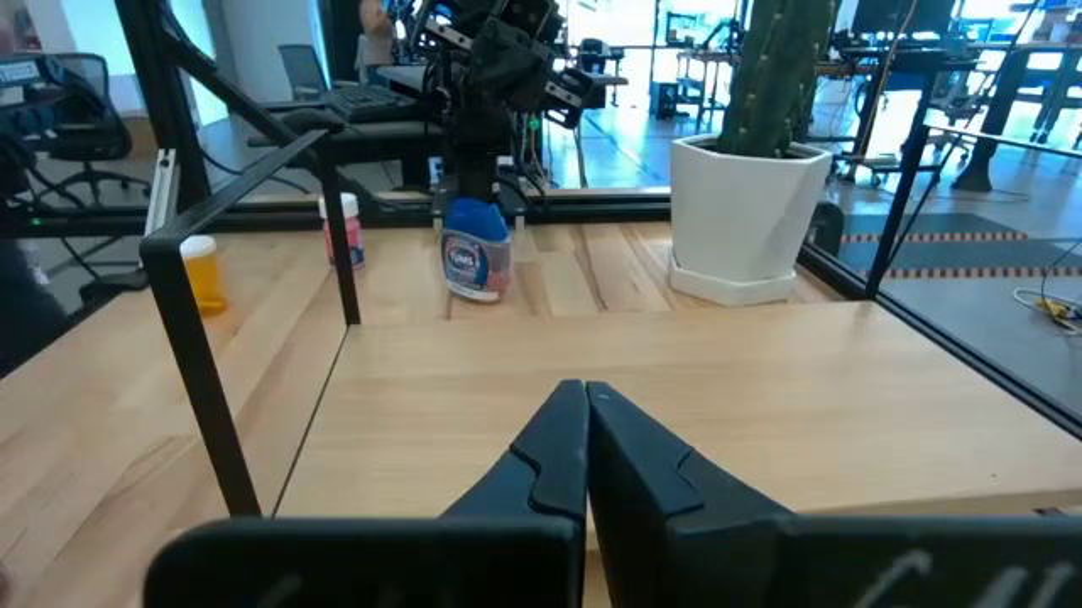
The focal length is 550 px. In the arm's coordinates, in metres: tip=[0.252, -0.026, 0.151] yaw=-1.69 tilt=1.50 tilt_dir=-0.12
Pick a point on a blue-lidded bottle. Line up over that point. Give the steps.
Blue-lidded bottle: at (475, 227)
Where the gripper would land: below the picture
Gap right in the picture ~ -0.065 m
Gap up in the picture ~ 0.388 m
Picture right, in the arm's axes = (cos(yaw), sin(yaw)) = (cos(-1.69), sin(-1.69)) = (-0.119, -0.993)
Picture up, in the arm's axes = (-sin(yaw), cos(yaw)) = (0.993, -0.119)
Move = gap right * picture right + gap up * picture up = -0.065 * (-0.119, -0.993) + 0.388 * (0.993, -0.119) = (0.393, 0.018) m
Goal = tip + move = (0.252, -0.026) + (0.393, 0.018) = (0.645, -0.008) m
Length of the move = sqrt(0.393**2 + 0.018**2) = 0.393 m
Lined up before the move (within 0.02 m)? 0.393 >= 0.02, so no
